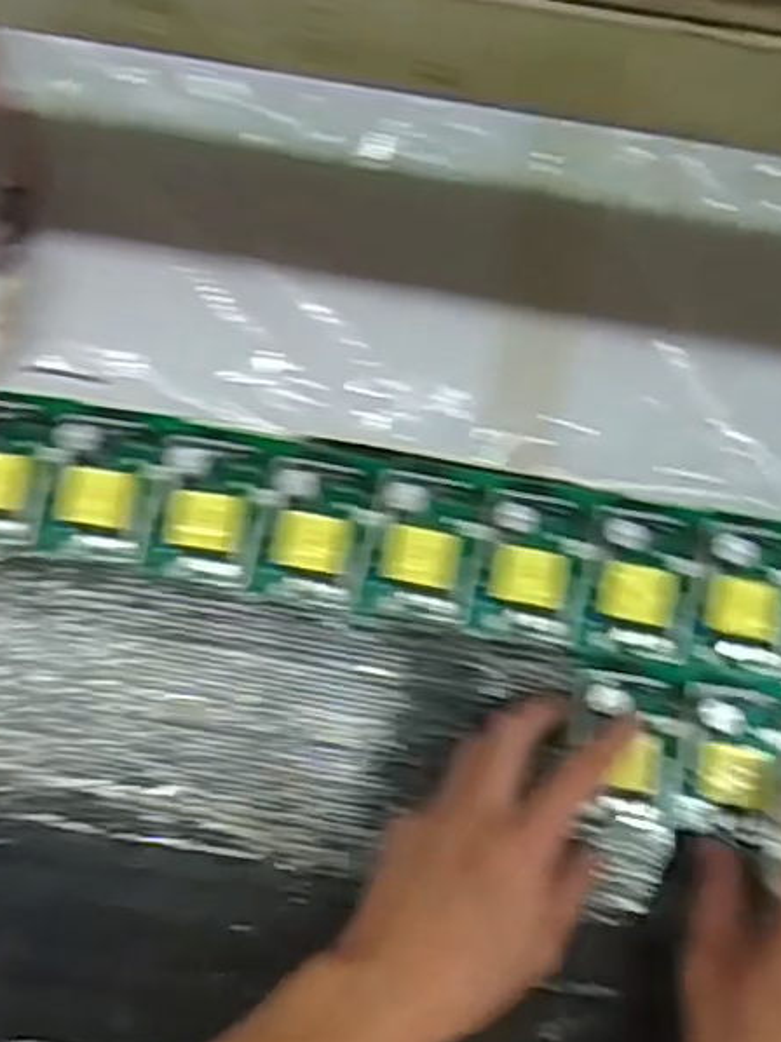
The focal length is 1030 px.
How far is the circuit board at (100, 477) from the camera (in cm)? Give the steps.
Opposite edges: (111, 411), (88, 563)
Physical size ≈ 8.1 cm
Apparent size = √((111 − 88)² + (563 − 411)²) = 154 px
Depth = focal length × physical size / apparent size = 1030 × 8.1 / 154 = 54.2 cm
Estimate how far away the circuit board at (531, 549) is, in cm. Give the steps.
Opposite edges: (542, 479), (520, 638)
Physical size ≈ 8.4 cm
Apparent size = √((542 − 520)² + (638 − 479)²) = 161 px
Depth = focal length × physical size / apparent size = 1030 × 8.4 / 161 = 53.7 cm
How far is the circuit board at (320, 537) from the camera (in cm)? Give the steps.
Opposite edges: (327, 447), (299, 606)
Physical size ≈ 8.6 cm
Apparent size = √((327 − 299)² + (606 − 447)²) = 161 px
Depth = focal length × physical size / apparent size = 1030 × 8.6 / 161 = 55.0 cm
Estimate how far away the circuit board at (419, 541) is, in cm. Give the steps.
Opposite edges: (437, 461), (409, 623)
Physical size ≈ 8.7 cm
Apparent size = √((437 − 409)² + (623 − 461)²) = 164 px
Depth = focal length × physical size / apparent size = 1030 × 8.7 / 164 = 54.6 cm
